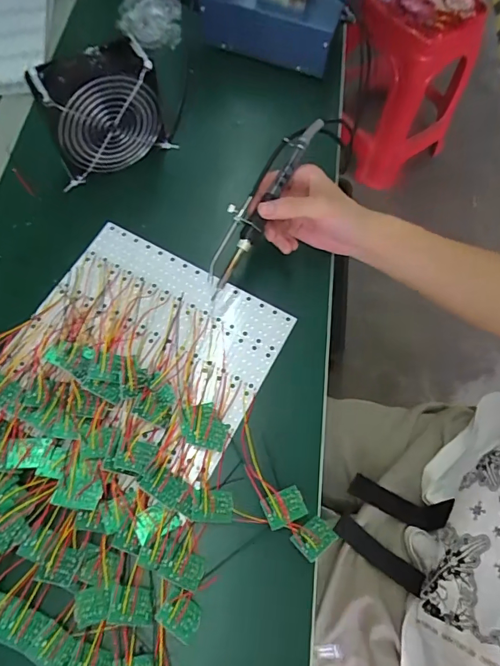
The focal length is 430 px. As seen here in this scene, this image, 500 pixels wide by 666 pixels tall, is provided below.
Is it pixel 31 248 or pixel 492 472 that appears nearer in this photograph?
pixel 492 472

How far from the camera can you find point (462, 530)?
38.4 centimetres

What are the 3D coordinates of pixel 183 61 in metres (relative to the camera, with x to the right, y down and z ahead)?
(-0.094, -0.386, 0.612)

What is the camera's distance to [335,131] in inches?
19.20

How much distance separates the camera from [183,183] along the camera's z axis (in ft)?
1.825

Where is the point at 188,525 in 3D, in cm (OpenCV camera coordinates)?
(-5.4, 16.7, 37.3)

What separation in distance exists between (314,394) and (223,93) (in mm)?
475

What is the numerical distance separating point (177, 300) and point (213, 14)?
1.269 ft

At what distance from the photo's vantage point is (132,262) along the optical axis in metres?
0.472

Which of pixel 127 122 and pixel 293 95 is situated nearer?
pixel 127 122

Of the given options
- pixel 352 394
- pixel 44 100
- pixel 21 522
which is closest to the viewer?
pixel 21 522

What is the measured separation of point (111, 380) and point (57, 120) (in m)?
0.266

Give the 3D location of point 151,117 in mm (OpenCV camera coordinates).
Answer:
(-109, -237, 473)

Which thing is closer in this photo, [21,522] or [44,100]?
[21,522]

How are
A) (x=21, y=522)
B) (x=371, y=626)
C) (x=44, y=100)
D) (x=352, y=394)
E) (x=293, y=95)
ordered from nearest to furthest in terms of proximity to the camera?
(x=21, y=522) < (x=44, y=100) < (x=371, y=626) < (x=293, y=95) < (x=352, y=394)

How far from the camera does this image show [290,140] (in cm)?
43.4

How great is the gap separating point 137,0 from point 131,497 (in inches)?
24.41

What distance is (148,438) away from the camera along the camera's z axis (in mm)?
404

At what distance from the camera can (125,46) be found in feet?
1.434

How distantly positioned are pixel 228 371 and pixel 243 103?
46.0 cm

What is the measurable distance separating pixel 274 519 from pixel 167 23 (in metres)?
0.641

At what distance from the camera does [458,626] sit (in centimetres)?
33.8

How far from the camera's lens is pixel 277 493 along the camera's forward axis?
15.03 inches
